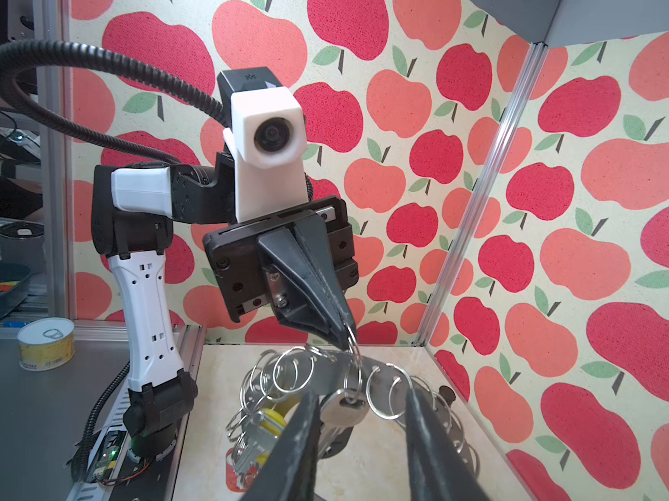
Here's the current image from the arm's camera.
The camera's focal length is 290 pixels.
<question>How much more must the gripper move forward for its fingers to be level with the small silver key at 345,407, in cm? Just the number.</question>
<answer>3.1</answer>
